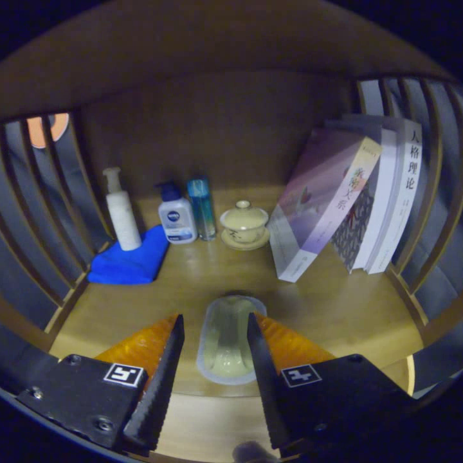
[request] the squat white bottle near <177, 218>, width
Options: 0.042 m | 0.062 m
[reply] 0.062 m
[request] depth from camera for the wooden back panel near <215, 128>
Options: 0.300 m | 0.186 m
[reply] 0.300 m
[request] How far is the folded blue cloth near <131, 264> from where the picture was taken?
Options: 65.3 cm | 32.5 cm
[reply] 32.5 cm
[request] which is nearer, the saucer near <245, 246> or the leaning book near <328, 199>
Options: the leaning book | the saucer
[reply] the leaning book
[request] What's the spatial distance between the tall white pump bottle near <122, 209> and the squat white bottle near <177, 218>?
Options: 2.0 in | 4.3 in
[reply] 4.3 in
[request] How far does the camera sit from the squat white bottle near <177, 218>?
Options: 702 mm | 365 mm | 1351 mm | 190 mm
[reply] 365 mm
